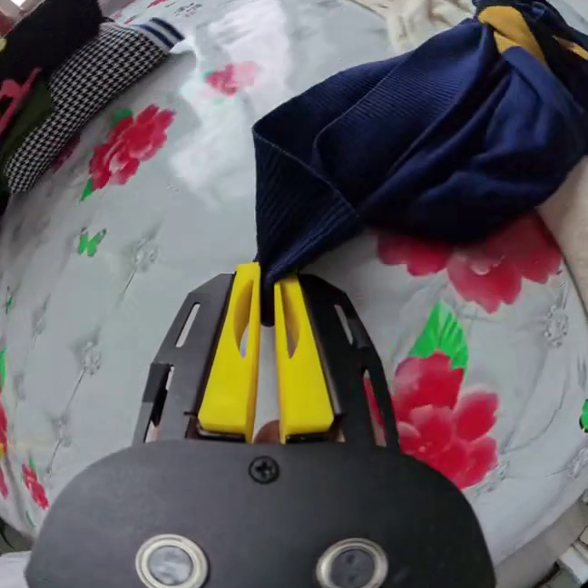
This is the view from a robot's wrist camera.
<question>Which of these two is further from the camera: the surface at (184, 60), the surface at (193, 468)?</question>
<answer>Depth comparison of the surface at (184, 60) and the surface at (193, 468): the farther is the surface at (184, 60).</answer>
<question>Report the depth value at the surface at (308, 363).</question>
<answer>As far as I can tell, the surface at (308, 363) is 3.0 inches from the camera.</answer>
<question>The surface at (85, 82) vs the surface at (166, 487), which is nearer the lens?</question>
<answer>Looking at the surface at (85, 82) and the surface at (166, 487), what sits nearer the lens is the surface at (166, 487).</answer>
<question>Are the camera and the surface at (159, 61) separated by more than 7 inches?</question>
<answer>yes</answer>
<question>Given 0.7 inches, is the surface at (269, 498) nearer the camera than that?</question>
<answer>no</answer>
